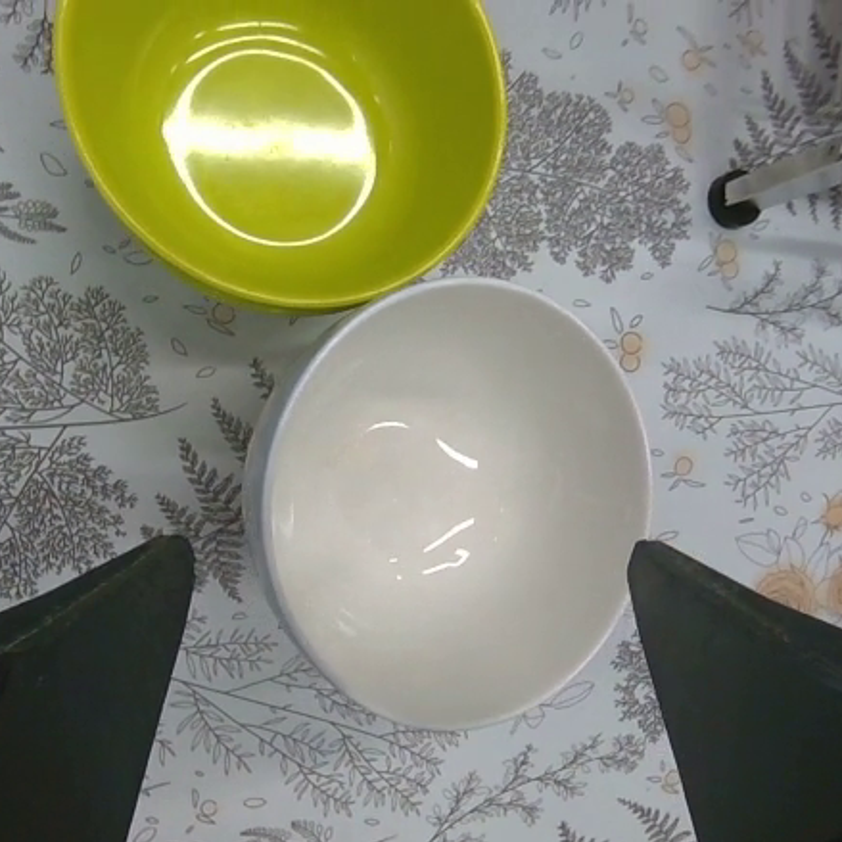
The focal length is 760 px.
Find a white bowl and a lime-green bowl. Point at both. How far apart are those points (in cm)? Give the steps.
White bowl: at (451, 499), depth: about 24.7 cm
Lime-green bowl: at (280, 135), depth: about 22.9 cm
Gap across the image: about 12.4 cm
Depth gap = 24.7 - 22.9 = 1.8 cm
Distance = sqrt(gap across the image^2 + depth gap^2) = sqrt(12.4^2 + 1.8^2) = 12.5 cm
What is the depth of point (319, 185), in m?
0.23
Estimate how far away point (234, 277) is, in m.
0.21
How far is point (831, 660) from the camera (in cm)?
8.6
